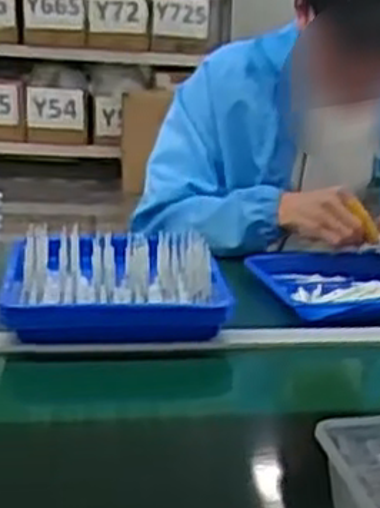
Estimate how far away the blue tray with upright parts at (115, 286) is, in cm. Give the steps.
Endpoints: (0, 293), (232, 293)
True span ≈ 27.3 cm
Span in the image = 232 − 0 = 232 px
Focal length ≈ 980 px
Depth = focal length × true span / span in the image = 980 × 27.3 / 232 = 115.3 cm
